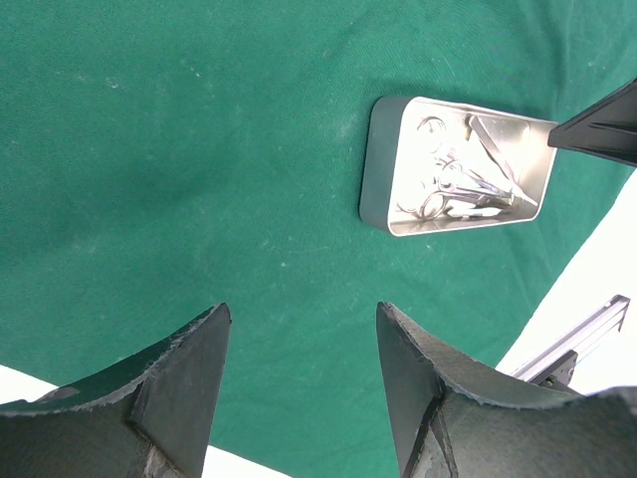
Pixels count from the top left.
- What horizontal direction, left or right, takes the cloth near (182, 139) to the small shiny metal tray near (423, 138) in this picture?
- right
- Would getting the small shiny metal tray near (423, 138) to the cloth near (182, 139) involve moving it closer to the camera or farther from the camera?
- closer
